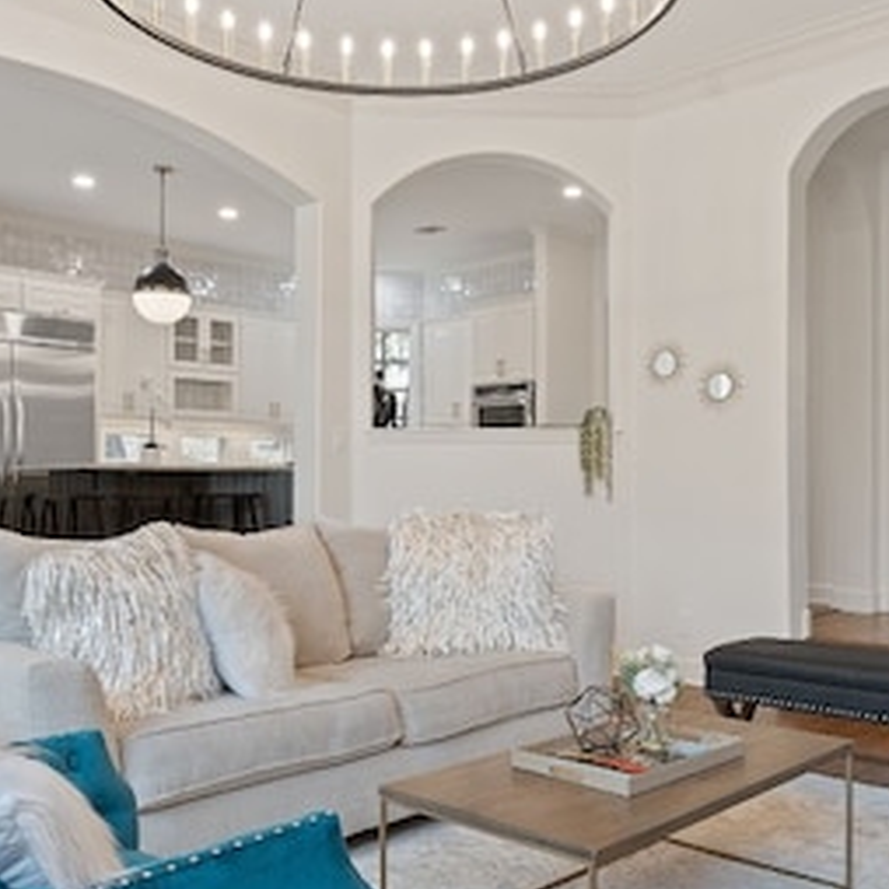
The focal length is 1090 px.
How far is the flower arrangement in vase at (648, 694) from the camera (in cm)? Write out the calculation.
Edges: (650, 645), (649, 756)
True size ~ 25.8 cm
Apparent size = sqrt((650 - 649)**2 + (756 - 645)**2) = 111 px
Depth = focal length * true size / apparent size = 1090 * 25.8 / 111 = 253.4 cm
